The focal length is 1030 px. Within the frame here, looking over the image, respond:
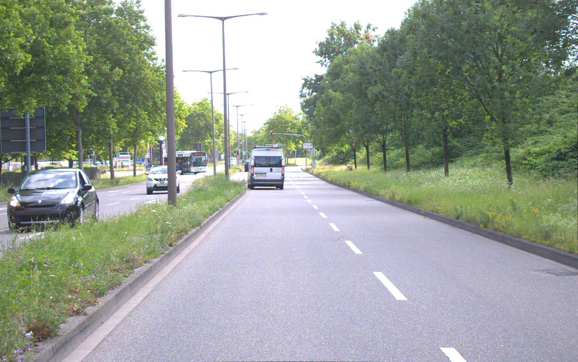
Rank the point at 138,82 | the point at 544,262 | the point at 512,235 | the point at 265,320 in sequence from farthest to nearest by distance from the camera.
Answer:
1. the point at 138,82
2. the point at 512,235
3. the point at 544,262
4. the point at 265,320

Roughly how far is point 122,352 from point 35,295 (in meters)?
1.07

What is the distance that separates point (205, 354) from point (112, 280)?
3350mm

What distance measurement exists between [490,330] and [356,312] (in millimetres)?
1567

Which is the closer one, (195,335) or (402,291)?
(195,335)

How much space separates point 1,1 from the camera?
1503 inches

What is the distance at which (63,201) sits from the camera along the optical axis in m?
25.0

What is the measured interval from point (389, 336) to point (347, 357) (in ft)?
3.67

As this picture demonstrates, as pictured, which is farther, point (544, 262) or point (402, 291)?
point (544, 262)

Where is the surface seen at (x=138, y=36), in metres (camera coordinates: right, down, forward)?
(-10.95, -10.24, 75.73)

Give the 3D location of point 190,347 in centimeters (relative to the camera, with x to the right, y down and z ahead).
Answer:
(-81, 142, 867)

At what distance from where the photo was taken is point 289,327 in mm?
9744

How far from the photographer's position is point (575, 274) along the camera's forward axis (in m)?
14.7

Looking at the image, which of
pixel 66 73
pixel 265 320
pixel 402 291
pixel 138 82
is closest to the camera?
pixel 265 320

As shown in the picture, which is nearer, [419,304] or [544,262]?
[419,304]

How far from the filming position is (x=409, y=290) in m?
12.5

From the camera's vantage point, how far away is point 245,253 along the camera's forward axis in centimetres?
1753

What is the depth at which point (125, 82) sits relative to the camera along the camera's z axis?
252 ft

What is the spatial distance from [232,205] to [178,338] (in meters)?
23.8

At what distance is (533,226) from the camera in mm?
19280

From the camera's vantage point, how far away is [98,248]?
1296cm

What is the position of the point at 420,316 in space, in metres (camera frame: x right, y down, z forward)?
(1.35, 1.40, 10.46)

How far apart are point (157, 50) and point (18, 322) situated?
240 feet
